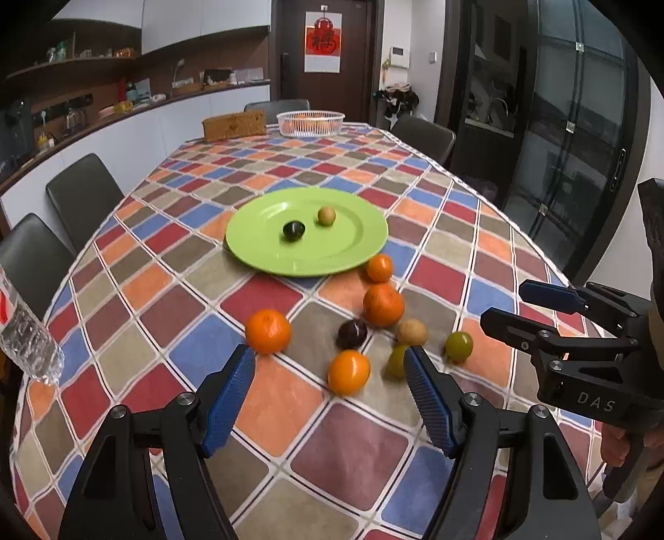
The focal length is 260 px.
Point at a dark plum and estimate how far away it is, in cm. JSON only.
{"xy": [352, 334], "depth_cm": 21.3}
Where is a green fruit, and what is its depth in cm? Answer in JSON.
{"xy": [459, 345], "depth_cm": 20.5}
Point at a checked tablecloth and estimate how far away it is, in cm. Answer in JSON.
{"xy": [137, 290], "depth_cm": 26.2}
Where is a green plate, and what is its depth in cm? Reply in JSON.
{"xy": [257, 253], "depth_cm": 29.6}
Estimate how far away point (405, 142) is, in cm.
80.3
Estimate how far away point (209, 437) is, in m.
0.061
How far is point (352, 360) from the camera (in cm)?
18.6
